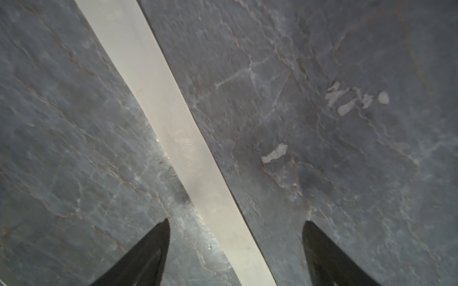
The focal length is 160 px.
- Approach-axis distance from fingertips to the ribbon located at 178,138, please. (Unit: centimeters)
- ~2.9 cm
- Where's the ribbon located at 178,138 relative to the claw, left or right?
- Left
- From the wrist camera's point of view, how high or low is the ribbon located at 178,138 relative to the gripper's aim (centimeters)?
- Up 4.4 cm
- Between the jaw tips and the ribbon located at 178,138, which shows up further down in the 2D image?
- The jaw tips
